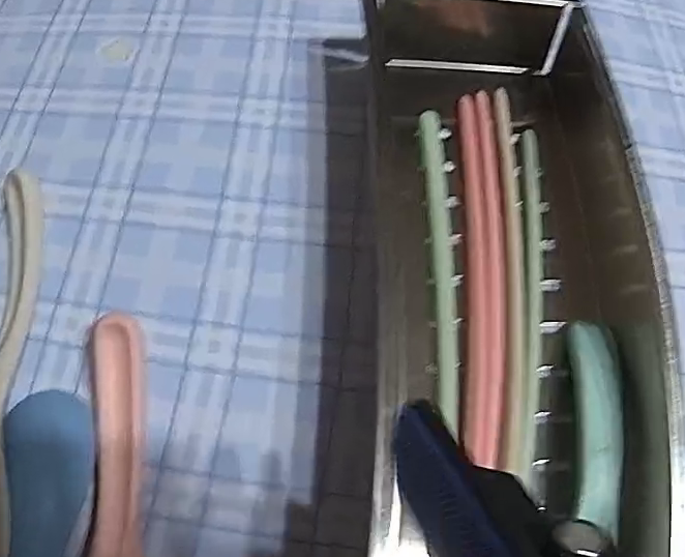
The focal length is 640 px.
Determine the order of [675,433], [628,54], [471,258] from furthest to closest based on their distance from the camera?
[628,54] → [471,258] → [675,433]

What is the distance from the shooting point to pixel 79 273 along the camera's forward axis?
0.216m

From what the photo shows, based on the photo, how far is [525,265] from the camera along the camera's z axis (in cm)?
22.5

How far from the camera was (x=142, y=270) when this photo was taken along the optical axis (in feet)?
0.716

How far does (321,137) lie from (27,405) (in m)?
0.148

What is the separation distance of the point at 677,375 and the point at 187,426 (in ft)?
0.509

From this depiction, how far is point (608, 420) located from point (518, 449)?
30 mm

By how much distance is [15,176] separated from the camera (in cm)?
22.3

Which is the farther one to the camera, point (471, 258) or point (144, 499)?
point (471, 258)

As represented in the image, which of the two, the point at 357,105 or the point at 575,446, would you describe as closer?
the point at 575,446

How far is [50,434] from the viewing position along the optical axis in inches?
7.06

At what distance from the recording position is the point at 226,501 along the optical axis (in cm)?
18.8

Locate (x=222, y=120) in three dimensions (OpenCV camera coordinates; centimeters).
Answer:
(-4.7, -6.4, 24.8)

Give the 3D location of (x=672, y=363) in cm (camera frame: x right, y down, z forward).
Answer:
(10.3, 2.7, 17.5)

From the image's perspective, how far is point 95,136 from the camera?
0.242 m

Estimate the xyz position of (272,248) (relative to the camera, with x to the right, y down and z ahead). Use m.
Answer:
(-0.025, -0.010, 0.226)

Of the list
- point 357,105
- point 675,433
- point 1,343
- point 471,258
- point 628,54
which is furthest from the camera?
point 628,54

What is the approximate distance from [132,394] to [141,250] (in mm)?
57

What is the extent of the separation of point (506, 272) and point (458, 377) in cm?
4.1

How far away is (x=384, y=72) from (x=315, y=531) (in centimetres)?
15.1

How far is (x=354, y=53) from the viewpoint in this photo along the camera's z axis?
10.58 inches

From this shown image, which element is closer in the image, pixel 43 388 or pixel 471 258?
pixel 43 388

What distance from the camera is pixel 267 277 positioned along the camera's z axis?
0.221 metres
